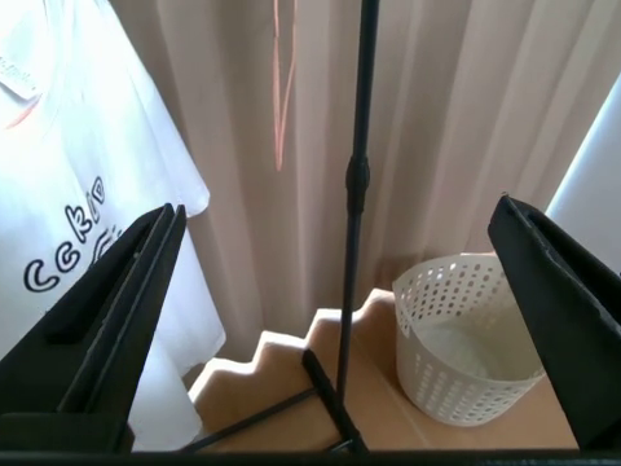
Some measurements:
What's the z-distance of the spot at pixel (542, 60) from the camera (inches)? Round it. 39 inches
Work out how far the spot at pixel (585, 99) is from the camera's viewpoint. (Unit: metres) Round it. 1.18 metres
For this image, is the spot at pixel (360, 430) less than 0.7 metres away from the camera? no
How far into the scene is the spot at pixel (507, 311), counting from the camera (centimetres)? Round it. 121 centimetres
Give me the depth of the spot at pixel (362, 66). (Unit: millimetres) 494 millimetres
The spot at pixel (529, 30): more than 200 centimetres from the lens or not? no
